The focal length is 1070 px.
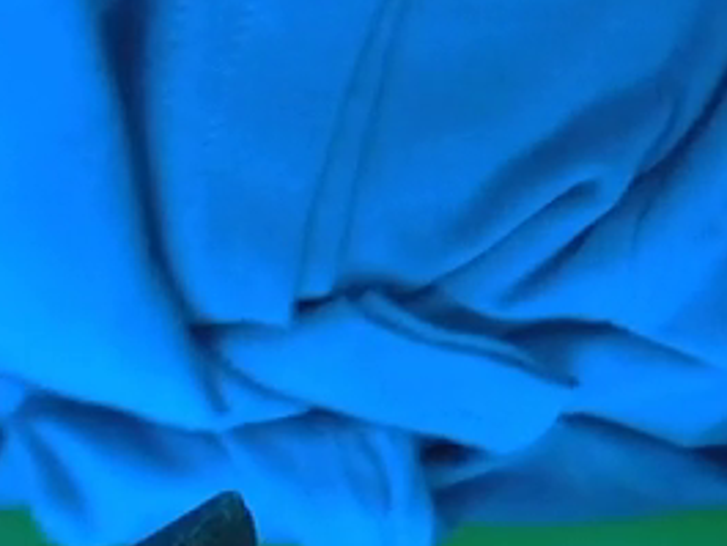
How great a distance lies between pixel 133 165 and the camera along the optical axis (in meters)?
0.16

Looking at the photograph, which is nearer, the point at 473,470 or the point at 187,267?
the point at 187,267

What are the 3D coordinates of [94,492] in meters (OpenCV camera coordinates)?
(-0.048, 0.040, 0.200)

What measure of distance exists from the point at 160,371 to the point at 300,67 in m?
0.05

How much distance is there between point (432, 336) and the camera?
0.554ft

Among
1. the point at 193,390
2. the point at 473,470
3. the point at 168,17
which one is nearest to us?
the point at 168,17

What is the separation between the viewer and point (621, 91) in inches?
5.99

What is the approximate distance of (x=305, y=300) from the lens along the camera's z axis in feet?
0.56

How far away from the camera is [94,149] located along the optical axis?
0.16m

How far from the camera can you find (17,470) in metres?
0.21

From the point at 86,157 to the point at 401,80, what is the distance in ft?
0.15

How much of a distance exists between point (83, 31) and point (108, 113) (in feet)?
0.04

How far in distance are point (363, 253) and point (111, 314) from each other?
39 millimetres

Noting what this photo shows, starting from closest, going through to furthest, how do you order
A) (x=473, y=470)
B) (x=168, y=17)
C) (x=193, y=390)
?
(x=168, y=17), (x=193, y=390), (x=473, y=470)

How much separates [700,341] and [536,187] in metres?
0.04

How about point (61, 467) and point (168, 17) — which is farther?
point (61, 467)

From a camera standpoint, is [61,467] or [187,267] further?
[61,467]

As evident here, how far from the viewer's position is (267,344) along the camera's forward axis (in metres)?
0.17

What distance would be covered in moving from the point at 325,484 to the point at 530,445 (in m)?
0.04

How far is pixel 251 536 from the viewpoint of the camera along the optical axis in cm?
15.6

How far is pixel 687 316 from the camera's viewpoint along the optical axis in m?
0.17

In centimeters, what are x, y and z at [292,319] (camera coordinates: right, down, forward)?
(-1.0, 0.7, 16.8)

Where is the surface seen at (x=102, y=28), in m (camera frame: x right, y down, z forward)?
(-0.034, -0.032, 0.155)
